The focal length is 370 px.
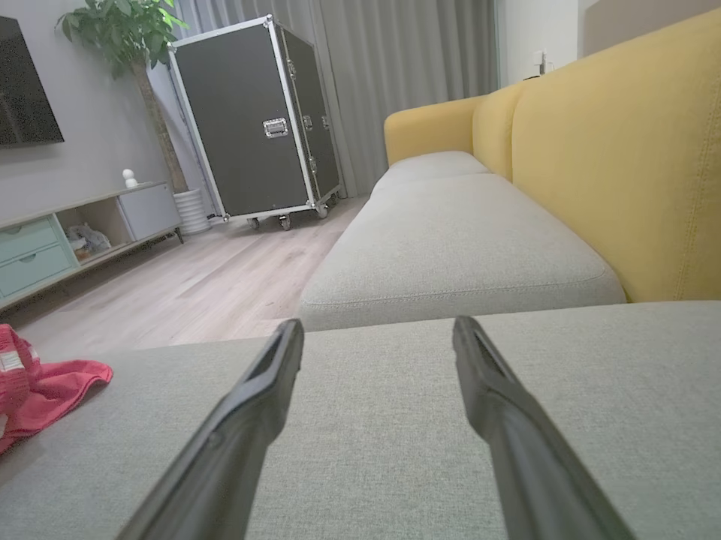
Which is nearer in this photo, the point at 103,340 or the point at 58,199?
the point at 103,340

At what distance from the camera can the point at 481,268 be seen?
0.615 m

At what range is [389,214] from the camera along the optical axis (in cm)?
102.3

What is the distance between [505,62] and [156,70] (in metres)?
2.877

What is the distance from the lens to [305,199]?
2648 millimetres

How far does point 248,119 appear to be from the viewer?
2.514m

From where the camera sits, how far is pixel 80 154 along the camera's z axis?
261.0 cm

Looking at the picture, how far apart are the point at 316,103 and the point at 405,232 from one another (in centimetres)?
254.4

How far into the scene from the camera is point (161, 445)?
0.996 feet

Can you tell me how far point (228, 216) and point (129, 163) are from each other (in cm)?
98.5

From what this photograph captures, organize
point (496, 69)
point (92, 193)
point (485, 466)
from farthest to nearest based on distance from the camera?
1. point (496, 69)
2. point (92, 193)
3. point (485, 466)

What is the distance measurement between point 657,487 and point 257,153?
2691 millimetres

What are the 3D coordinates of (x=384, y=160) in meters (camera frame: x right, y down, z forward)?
(0.221, -1.009, 3.529)

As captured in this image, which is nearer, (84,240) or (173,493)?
(173,493)

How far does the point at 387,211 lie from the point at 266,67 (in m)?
1.843

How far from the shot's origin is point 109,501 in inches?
10.29

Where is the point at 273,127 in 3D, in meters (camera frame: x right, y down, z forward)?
(-0.569, -0.923, 2.513)

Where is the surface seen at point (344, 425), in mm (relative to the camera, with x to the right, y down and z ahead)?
(-13, 128, 295)

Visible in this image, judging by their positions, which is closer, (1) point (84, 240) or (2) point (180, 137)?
(1) point (84, 240)

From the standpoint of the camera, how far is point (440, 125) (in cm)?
256.0

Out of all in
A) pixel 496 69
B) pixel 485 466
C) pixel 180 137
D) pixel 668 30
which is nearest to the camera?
pixel 485 466

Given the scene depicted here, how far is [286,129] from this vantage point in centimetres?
250.5

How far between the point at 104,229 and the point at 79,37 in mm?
1394
